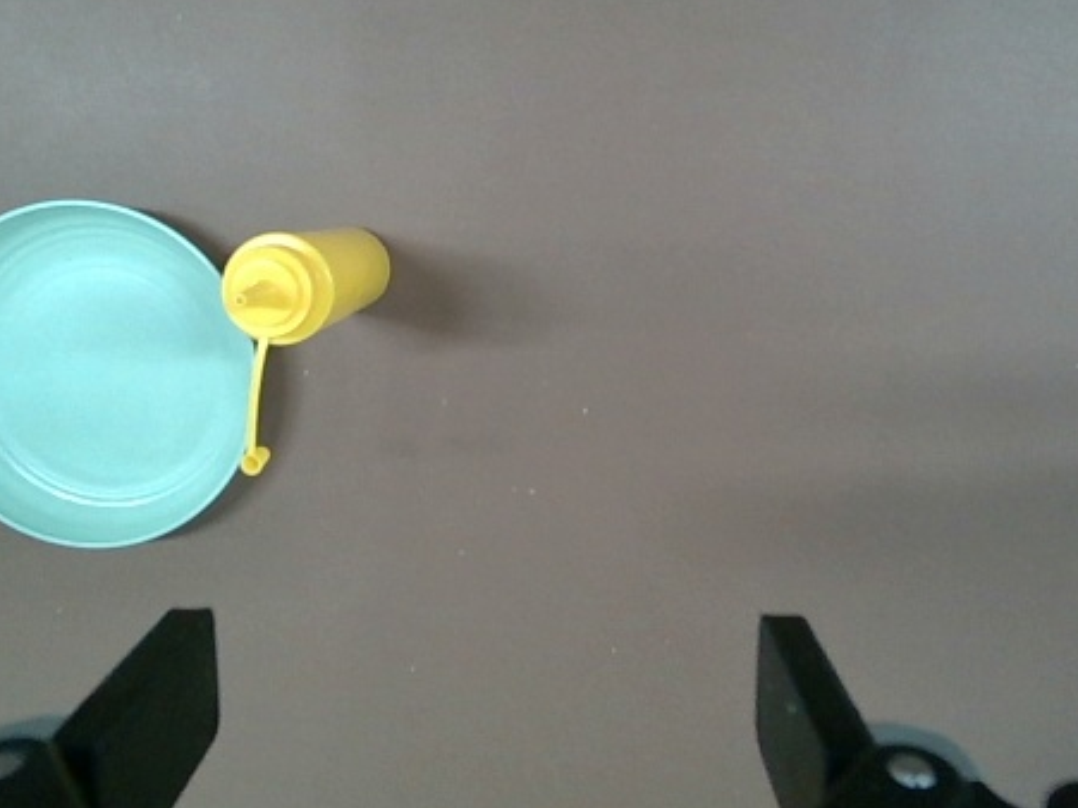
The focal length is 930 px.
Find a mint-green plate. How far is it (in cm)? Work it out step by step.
Position in the image: (80, 354)
Opposite edges: (60, 544), (97, 205)
Size in the image = √((97 − 60)² + (544 − 205)²) = 341 px
Actual size ≈ 19.7 cm
Distance from the camera = focal length × actual size ÷ size in the image = 930 × 19.7 ÷ 341 = 53.7 cm
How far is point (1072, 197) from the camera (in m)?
0.51
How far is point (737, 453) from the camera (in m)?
0.53
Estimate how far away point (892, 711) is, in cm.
55.0
